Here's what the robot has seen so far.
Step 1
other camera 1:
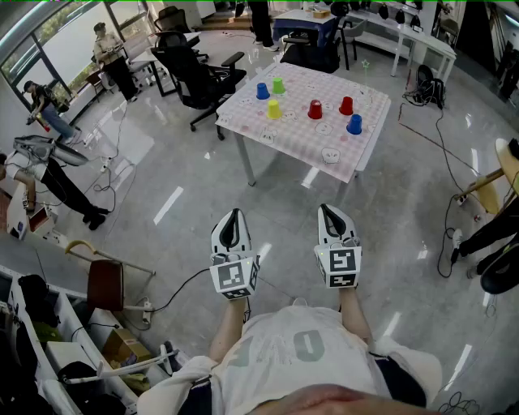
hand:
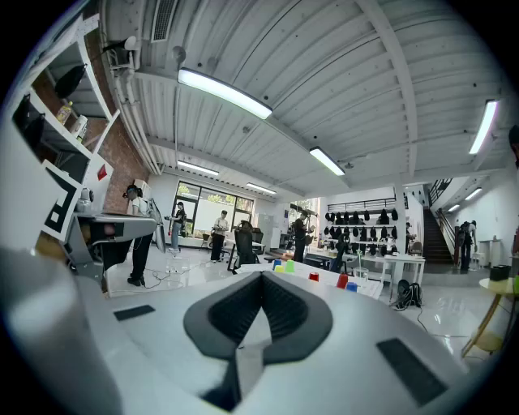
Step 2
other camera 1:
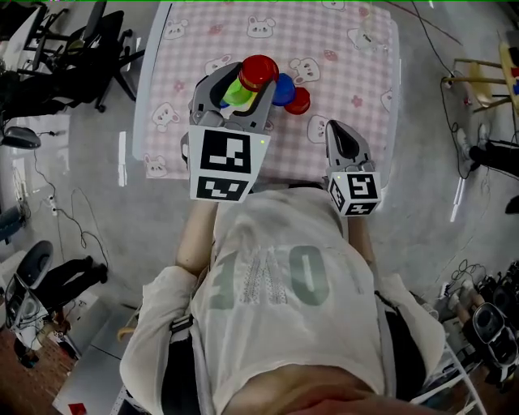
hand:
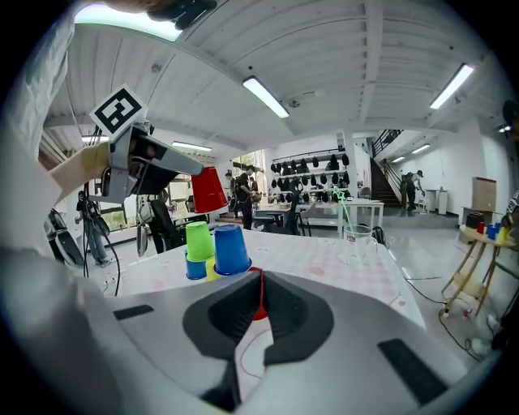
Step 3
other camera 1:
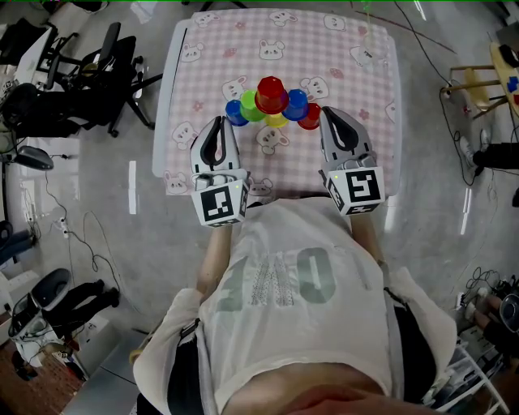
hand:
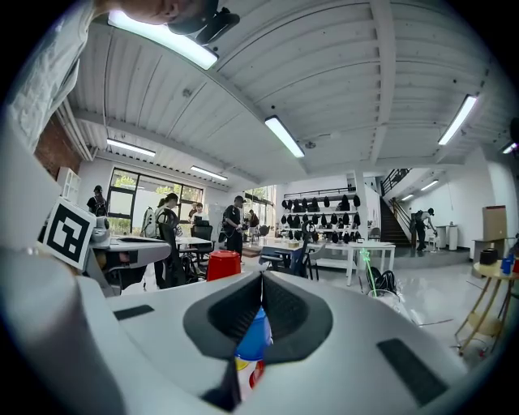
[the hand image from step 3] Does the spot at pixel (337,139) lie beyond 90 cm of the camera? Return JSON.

{"value": true}

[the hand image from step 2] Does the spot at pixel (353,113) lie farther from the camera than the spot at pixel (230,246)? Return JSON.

{"value": true}

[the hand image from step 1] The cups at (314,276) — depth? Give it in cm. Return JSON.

{"value_cm": 56}

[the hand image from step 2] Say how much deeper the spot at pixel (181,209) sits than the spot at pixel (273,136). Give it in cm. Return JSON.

{"value_cm": 70}

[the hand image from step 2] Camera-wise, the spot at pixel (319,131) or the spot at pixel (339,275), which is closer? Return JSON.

{"value": "spot at pixel (339,275)"}

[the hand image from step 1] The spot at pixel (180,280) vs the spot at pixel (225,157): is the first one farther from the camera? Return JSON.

{"value": false}

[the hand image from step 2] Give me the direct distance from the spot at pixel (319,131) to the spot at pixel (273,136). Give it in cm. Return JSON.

{"value_cm": 142}

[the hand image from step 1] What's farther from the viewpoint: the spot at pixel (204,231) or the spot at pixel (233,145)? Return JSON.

{"value": "spot at pixel (204,231)"}

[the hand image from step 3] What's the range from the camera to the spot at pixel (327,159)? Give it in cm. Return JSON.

{"value_cm": 293}

